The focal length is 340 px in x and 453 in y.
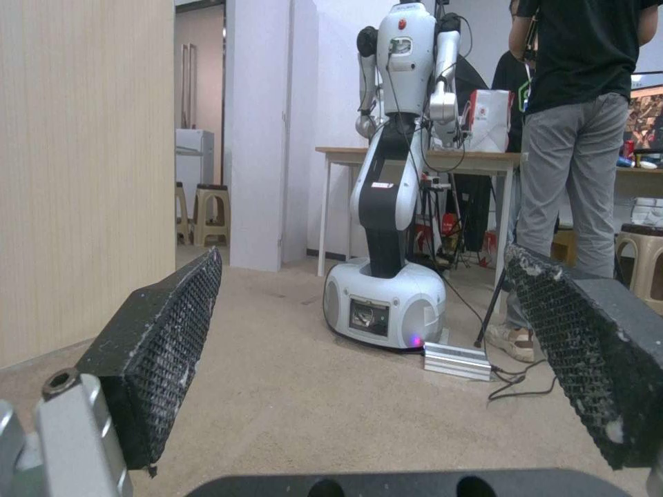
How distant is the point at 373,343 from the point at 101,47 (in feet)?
4.34

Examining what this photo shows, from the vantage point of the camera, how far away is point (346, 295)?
1.43 metres

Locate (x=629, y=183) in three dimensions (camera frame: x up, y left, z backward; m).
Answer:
(0.305, -1.856, -2.090)

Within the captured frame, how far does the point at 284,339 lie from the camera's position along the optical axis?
142.8 centimetres

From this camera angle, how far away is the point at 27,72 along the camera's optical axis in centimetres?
101.8

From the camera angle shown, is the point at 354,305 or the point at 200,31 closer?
the point at 354,305

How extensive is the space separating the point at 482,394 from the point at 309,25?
2.39 m

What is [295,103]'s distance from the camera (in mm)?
2580

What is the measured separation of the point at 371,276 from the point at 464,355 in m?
0.47

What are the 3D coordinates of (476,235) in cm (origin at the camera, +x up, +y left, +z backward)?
(10.7, -162.4, -378.5)

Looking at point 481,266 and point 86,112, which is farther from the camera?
point 481,266

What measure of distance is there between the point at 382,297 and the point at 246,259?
1.36 meters

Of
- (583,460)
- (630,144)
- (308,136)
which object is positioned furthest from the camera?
(308,136)

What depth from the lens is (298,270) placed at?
2.46 metres

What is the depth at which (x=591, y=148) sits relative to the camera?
1.30m

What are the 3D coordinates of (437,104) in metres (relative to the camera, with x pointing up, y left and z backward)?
(0.443, -0.431, -1.381)

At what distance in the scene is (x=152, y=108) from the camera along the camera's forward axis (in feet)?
4.63

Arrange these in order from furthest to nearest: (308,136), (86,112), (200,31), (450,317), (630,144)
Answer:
(200,31)
(308,136)
(630,144)
(450,317)
(86,112)

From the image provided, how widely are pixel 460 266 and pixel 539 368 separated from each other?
174.3 centimetres

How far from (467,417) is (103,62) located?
5.076ft

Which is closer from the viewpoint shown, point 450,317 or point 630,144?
point 450,317

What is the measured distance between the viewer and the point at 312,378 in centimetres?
115.9

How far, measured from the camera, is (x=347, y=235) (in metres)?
2.77
